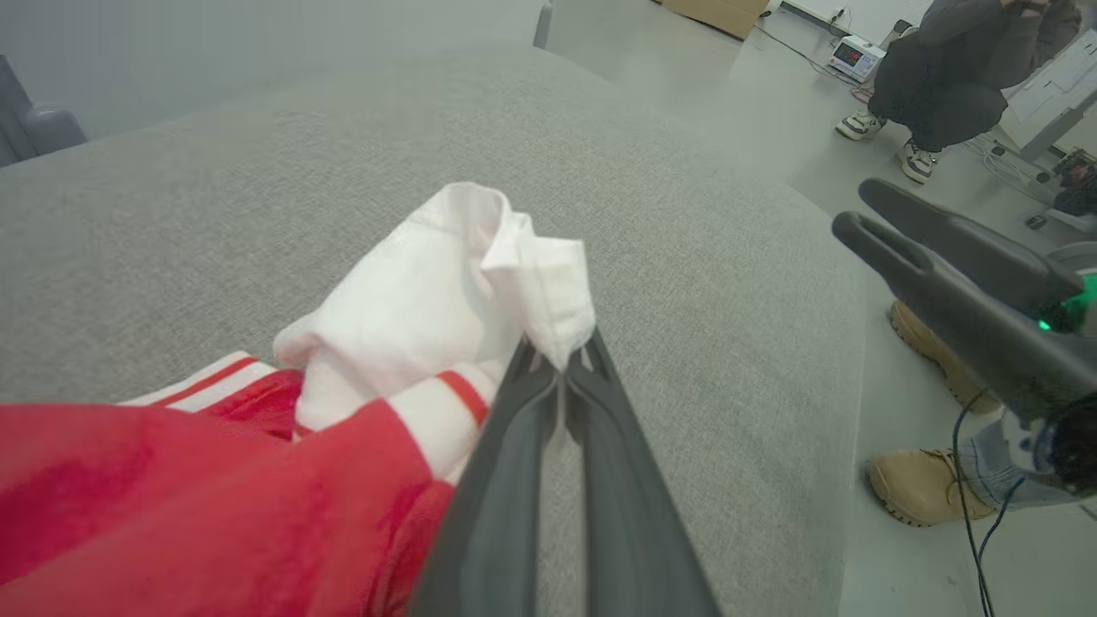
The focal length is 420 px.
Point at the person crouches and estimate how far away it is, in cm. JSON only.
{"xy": [950, 78], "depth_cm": 146.1}
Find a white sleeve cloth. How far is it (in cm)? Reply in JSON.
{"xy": [445, 290], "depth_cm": 13.1}
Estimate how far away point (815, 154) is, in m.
1.575
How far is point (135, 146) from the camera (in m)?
0.235
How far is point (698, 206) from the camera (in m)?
0.343
